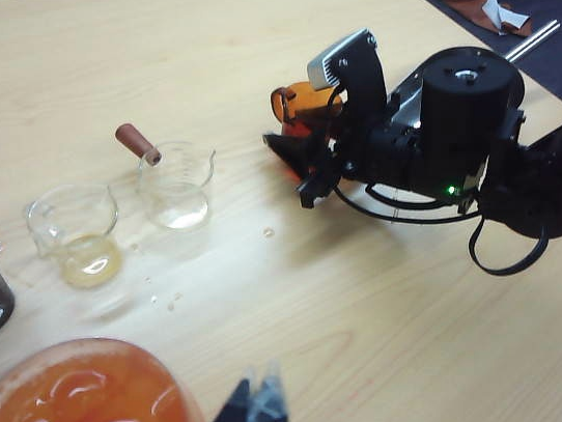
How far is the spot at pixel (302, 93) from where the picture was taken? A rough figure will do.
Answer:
roughly 45 centimeters
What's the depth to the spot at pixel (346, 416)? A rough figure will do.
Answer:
roughly 34 centimeters
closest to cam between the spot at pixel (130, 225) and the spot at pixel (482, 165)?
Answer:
the spot at pixel (482, 165)
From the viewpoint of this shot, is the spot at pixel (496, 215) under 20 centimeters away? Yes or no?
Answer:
no
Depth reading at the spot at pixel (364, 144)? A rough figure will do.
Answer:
roughly 41 centimeters
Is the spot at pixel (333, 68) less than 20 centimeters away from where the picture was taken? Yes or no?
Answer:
no
